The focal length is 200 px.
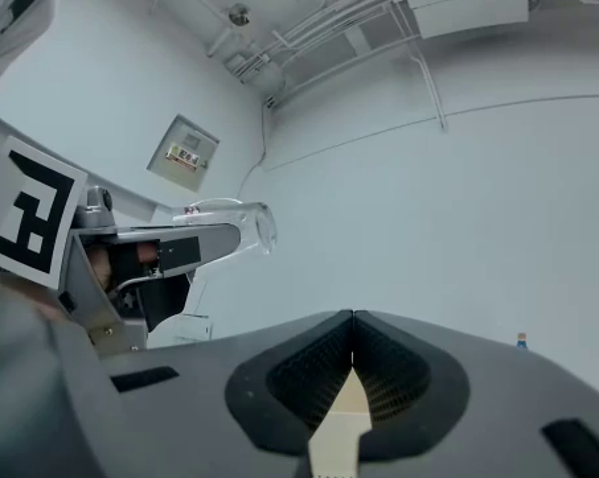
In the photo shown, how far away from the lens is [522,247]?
501 mm

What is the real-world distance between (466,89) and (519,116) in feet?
1.350

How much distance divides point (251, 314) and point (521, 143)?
6.850ft

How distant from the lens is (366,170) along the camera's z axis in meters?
1.164

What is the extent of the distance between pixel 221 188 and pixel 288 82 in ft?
4.493

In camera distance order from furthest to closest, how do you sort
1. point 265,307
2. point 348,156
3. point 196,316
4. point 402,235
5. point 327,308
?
point 196,316
point 265,307
point 348,156
point 327,308
point 402,235

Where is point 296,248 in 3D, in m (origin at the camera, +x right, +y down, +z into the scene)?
(-0.020, 0.070, 1.418)

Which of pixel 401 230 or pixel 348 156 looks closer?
pixel 401 230

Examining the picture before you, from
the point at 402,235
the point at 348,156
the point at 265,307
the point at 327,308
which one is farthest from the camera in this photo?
the point at 265,307

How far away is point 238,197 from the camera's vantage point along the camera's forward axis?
1.987m

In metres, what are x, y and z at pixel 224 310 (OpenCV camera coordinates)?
(-0.697, 0.652, 1.817)

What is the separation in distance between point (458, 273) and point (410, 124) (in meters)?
0.959

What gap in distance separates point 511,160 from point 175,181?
90.80 inches

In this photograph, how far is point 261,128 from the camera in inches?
84.86

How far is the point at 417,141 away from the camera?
0.958 metres

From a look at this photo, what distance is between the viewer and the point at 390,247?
94.5 cm

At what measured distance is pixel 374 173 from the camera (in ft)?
3.672

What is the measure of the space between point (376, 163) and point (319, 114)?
0.954m

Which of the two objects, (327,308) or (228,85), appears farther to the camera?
(228,85)

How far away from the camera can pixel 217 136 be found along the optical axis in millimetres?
1826

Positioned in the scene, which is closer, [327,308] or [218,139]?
[327,308]

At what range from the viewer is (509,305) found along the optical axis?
0.504m

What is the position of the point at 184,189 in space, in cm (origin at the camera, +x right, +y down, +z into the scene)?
(-100.5, -40.0, 165.9)
